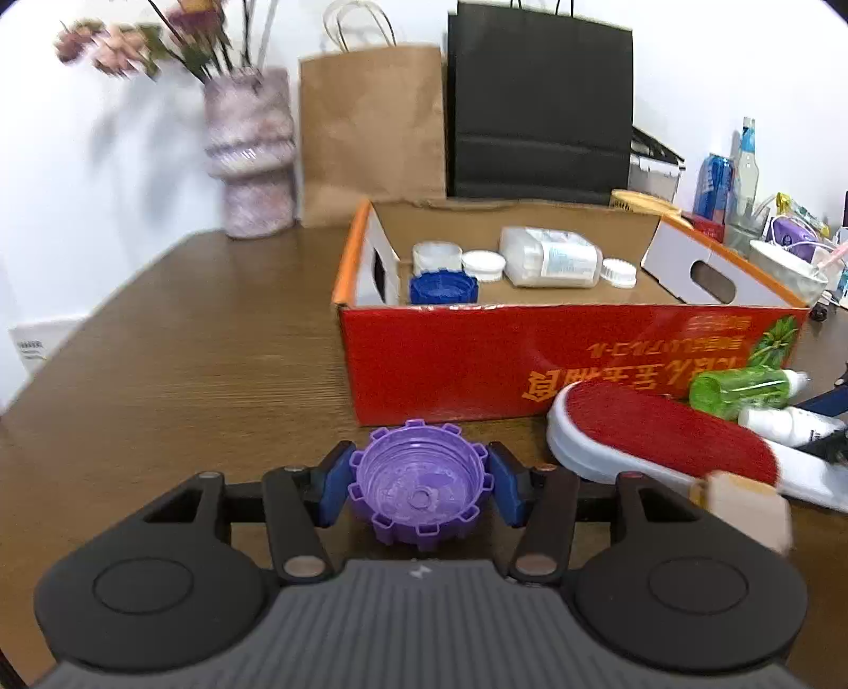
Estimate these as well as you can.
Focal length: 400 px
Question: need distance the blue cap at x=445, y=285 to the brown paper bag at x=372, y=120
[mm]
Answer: 323 millimeters

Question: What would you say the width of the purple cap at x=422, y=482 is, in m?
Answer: 0.047 meters

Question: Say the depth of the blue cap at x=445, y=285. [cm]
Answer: 31.1 centimeters

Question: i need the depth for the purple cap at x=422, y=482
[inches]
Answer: 5.6 inches

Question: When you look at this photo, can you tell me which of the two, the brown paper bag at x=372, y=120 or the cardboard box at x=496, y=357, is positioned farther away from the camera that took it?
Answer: The brown paper bag

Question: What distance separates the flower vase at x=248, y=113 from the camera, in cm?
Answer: 40.6 centimeters

